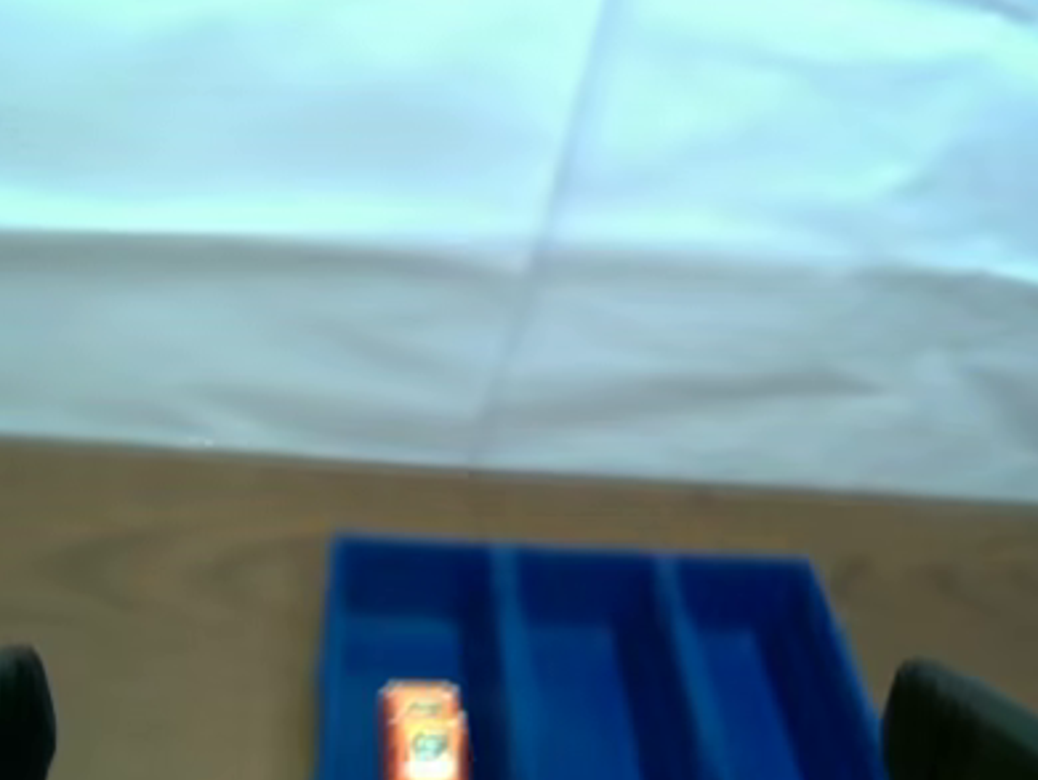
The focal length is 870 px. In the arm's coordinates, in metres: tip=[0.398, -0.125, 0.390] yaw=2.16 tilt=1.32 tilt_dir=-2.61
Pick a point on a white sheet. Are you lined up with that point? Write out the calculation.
White sheet: at (469, 150)
Spot straight below the gripper: below the picture
Error right in the picture ≈ 0.012 m
Error up in the picture ≈ 0.372 m
Picture right, in the arm's axes = (cos(yaw), sin(yaw)) = (cos(2.16), sin(2.16)) = (-0.556, 0.831)
Picture up, in the arm's axes = (-sin(yaw), cos(yaw)) = (-0.831, -0.556)
Move = error right · picture right + error up · picture up = 0.012 · (-0.556, 0.831) + 0.372 · (-0.831, -0.556) = (-0.316, -0.197) m
New position = tip + move = (0.398, -0.125) + (-0.316, -0.197) = (0.082, -0.322) m
Length of the move = √((-0.316)² + (-0.197)²) = 0.372 m
Lined up (within 0.02 m)? 0.372 ≥ 0.02, so no
